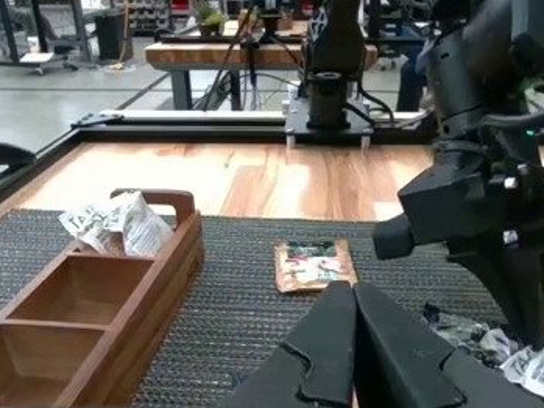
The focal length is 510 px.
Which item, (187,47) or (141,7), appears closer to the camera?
(187,47)

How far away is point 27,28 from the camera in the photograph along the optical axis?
13.983ft

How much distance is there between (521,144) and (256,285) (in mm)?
226

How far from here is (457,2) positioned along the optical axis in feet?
0.977

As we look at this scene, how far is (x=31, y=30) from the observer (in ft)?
14.022

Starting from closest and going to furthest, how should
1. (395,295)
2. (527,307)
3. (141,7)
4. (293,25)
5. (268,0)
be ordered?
1. (527,307)
2. (395,295)
3. (268,0)
4. (293,25)
5. (141,7)

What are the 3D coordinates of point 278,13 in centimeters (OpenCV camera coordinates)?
(2.4, -60.5, 162.6)

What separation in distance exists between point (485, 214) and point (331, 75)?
47.7 cm

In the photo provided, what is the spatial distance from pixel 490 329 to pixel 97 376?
0.257 meters

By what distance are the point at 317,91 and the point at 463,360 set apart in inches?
26.82

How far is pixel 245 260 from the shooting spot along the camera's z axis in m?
0.451

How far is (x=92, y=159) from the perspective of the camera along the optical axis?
0.719m

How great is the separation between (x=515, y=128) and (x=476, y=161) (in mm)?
27

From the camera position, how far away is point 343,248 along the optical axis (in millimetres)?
460

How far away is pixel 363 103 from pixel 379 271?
42.8cm

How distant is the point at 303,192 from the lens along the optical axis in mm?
591

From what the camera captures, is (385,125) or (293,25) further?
(293,25)

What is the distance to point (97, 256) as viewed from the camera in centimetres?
36.6

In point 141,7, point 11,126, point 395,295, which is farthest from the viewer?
point 141,7

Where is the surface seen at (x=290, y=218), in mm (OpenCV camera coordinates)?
(21, 16, 525)

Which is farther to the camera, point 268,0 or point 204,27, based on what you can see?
point 204,27

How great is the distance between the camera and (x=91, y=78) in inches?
164.64

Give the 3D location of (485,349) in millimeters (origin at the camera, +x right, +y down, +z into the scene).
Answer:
(143, 97, 322)
